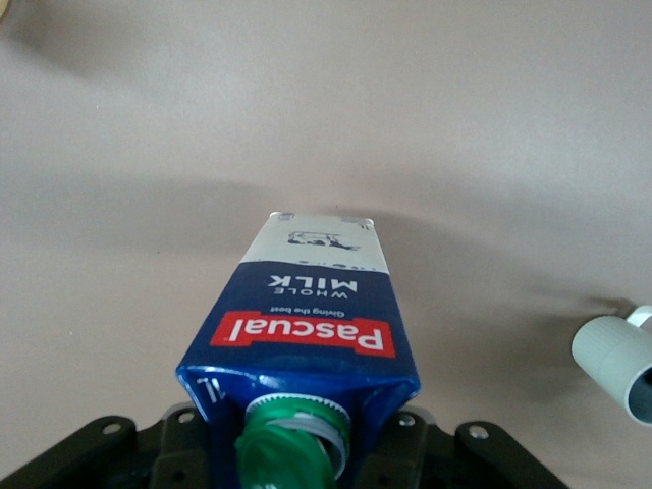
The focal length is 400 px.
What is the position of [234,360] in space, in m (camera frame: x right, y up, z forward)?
(-0.027, -0.032, 0.114)

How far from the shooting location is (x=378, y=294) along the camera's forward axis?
0.526ft

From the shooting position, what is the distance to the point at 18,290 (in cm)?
45.8

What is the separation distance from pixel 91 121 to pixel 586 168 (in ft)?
1.729

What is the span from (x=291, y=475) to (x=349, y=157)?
35.3cm

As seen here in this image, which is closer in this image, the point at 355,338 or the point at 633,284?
the point at 355,338

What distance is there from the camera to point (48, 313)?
46.6cm

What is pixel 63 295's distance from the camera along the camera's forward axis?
1.512 feet

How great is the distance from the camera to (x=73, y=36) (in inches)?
15.11

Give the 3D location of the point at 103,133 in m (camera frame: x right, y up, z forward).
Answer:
(-0.236, 0.120, 0.410)

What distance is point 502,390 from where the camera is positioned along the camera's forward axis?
50.1 centimetres

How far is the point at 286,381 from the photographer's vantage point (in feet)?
0.366

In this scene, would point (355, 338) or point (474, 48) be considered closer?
point (355, 338)

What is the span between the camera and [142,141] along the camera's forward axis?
412 mm

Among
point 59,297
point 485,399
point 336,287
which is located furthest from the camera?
point 485,399

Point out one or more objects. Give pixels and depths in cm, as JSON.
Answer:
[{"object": "carton", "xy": [307, 317], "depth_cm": 13.9}]

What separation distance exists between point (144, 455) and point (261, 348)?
0.135 feet

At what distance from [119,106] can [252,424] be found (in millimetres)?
400
